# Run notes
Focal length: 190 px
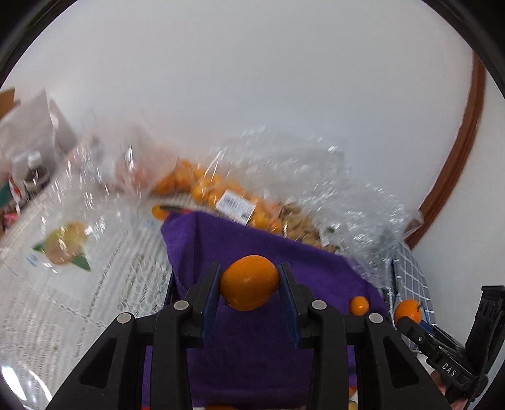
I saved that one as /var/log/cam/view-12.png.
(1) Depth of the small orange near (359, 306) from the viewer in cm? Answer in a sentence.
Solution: The small orange near (359, 306) sits about 24.3 cm away.
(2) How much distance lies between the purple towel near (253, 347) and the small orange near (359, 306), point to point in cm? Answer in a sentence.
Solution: It comes to 18.4 cm.
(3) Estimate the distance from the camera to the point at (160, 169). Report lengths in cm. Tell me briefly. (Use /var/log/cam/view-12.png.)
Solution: Around 26.7 cm.
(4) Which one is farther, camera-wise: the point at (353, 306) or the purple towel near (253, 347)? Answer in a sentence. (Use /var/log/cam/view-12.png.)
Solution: I think the point at (353, 306).
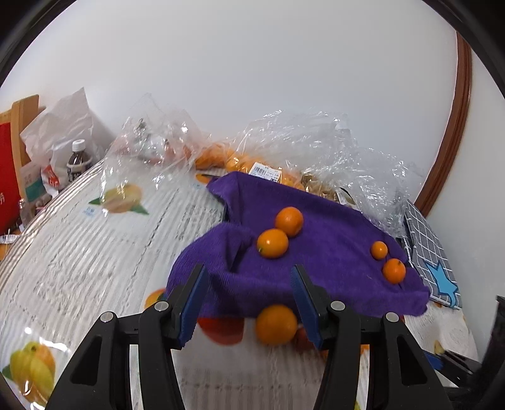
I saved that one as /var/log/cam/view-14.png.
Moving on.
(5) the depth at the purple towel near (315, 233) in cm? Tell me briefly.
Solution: Depth: 29.3 cm.
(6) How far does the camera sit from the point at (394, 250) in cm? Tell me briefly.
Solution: Looks like 29.1 cm.
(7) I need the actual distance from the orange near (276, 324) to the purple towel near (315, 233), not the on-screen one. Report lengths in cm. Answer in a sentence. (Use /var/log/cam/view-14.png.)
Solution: I'd say 19.1 cm.
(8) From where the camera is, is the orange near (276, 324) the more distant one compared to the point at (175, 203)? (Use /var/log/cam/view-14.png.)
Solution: No.
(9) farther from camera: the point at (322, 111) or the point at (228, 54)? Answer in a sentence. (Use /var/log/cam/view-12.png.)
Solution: That's the point at (322, 111).
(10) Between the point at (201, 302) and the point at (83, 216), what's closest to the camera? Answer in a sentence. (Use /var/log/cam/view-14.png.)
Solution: That would be the point at (201, 302).
